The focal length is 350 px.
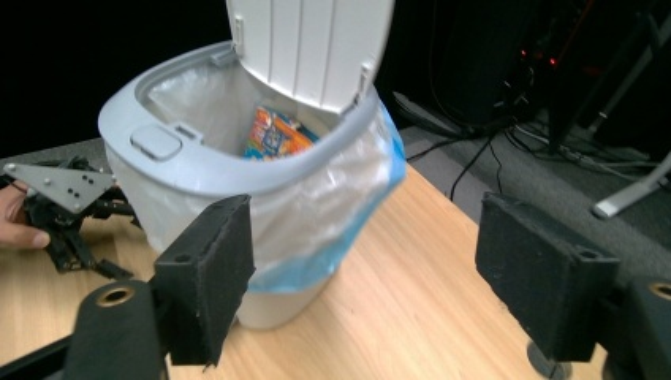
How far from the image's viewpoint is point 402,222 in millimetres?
521

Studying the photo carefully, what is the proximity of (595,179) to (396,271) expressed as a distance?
66.92 inches

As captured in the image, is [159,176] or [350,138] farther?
[350,138]

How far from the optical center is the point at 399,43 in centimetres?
158.0

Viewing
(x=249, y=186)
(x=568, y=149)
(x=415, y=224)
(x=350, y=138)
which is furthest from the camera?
(x=568, y=149)

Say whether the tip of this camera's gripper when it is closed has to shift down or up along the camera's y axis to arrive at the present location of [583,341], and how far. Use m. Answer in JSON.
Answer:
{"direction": "down", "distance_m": 0.025}

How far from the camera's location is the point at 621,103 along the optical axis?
1.75 metres

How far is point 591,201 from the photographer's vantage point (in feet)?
5.09

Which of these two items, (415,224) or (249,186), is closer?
(249,186)

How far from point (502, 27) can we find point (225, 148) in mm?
1495

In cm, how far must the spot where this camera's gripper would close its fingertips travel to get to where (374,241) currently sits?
39.0

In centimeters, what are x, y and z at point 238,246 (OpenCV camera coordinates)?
(-2.4, 1.4, 8.7)

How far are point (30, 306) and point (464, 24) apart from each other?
5.662 feet

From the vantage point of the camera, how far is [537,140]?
1.84 meters

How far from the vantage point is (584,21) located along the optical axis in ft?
5.46

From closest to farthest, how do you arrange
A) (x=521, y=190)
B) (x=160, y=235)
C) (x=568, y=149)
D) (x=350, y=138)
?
(x=350, y=138)
(x=160, y=235)
(x=521, y=190)
(x=568, y=149)

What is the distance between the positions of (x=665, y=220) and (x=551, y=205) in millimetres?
493

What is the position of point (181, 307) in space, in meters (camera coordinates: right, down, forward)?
(-0.030, 0.023, 0.067)

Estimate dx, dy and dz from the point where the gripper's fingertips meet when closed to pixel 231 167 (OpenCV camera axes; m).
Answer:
(-0.073, -0.021, 0.104)

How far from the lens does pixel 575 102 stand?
1467 mm

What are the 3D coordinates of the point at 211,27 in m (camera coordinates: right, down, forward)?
(-0.404, -0.529, 1.118)

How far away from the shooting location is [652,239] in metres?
1.42

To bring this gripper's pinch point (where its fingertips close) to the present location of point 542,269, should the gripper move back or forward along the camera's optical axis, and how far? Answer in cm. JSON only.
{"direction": "back", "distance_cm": 3.8}

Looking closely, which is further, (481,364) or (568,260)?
(481,364)

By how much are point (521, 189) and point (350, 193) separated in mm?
1575

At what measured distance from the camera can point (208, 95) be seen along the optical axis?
13.43 inches

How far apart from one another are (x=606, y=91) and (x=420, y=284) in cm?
200.5
